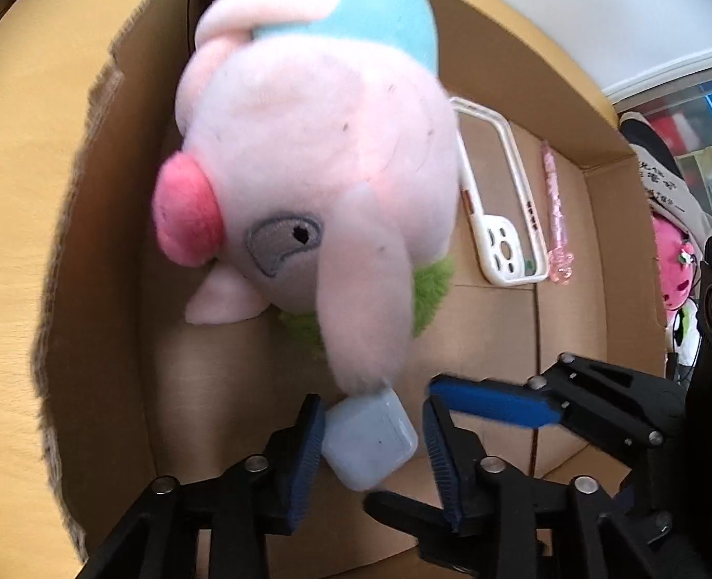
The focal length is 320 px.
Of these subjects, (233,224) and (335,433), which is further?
(335,433)

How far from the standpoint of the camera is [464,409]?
0.122 meters

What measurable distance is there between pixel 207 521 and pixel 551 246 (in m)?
0.286

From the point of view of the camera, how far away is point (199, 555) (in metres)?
0.101

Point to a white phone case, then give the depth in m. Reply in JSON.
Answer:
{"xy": [502, 220], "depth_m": 0.213}

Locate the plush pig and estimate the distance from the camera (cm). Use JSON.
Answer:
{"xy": [315, 168], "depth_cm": 6.4}

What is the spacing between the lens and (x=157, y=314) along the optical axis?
117 millimetres

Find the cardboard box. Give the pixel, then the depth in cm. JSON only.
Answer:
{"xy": [601, 180], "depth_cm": 29.2}

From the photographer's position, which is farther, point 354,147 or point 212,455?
point 212,455

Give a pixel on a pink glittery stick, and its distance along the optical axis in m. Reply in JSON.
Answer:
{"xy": [557, 210], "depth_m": 0.238}

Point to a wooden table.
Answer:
(14, 220)

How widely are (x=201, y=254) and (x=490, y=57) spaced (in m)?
0.231

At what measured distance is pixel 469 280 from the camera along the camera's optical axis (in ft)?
0.628

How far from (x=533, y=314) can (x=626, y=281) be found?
181mm

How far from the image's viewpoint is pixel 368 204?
0.066m

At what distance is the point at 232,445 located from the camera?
12.1cm

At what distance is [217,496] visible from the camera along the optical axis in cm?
6.0

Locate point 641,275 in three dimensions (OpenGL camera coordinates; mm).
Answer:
(316, 25, -249)

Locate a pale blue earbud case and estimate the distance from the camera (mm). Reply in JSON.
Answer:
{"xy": [370, 438], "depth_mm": 125}

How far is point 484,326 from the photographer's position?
193 millimetres

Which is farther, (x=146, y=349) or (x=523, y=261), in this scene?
(x=523, y=261)

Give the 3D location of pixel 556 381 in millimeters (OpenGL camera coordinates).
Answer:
(87, -38, -114)

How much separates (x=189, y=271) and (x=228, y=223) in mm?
66
